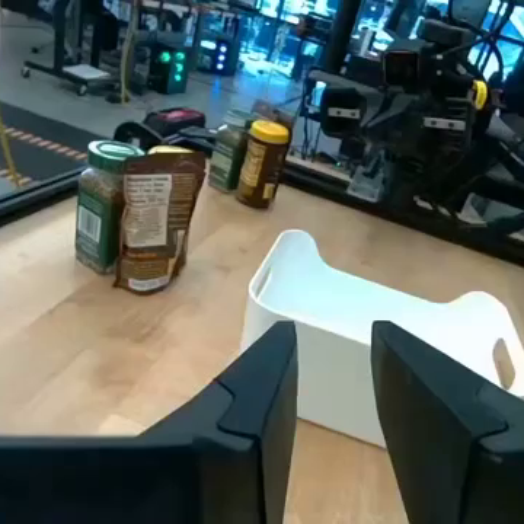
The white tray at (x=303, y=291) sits 40.4 cm from the camera.
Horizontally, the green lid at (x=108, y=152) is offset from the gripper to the left.
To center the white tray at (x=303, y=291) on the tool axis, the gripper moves 0.1 cm right and 10.3 cm down.
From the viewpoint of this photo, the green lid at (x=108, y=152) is 37.2 cm away.
